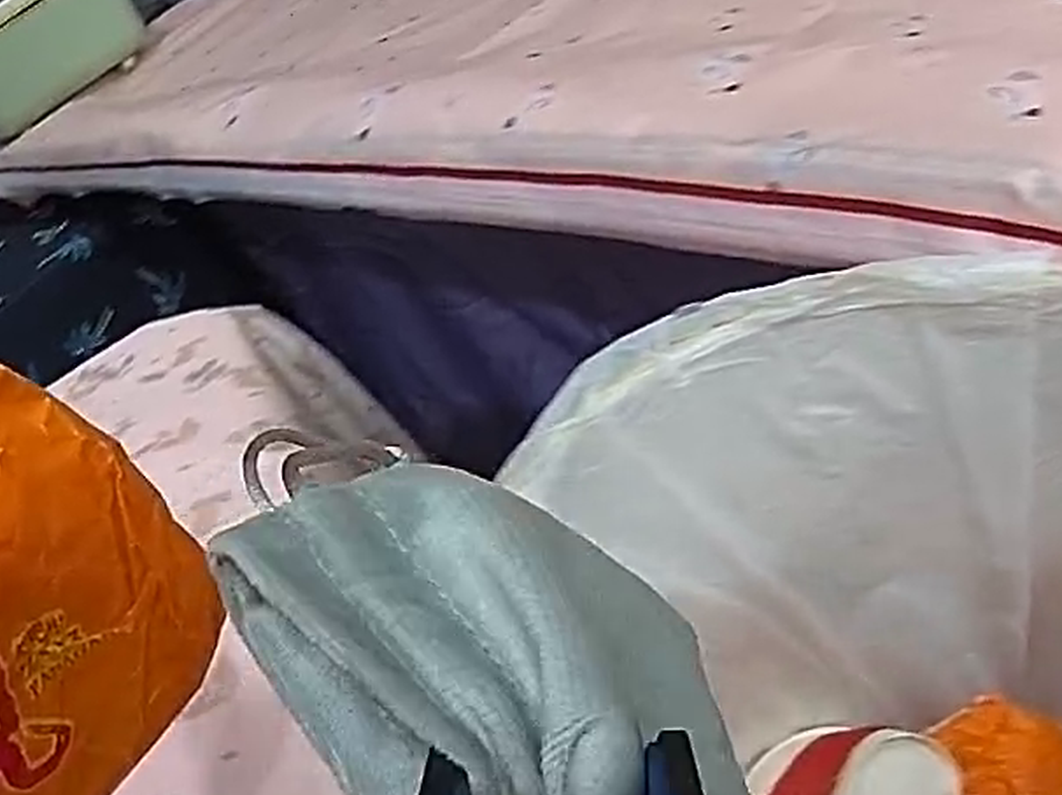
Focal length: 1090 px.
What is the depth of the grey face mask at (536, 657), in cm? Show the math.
Real size ≈ 4.7 cm
Edge pixels: (343, 787), (646, 585)
Size in pixels = √((646 - 343)² + (787 - 585)²) = 364 px
Depth = focal length · real size / size in pixels = 1090 · 4.7 / 364 = 14.1 cm
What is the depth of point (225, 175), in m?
0.598
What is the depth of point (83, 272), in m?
0.816
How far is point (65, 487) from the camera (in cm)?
16.1
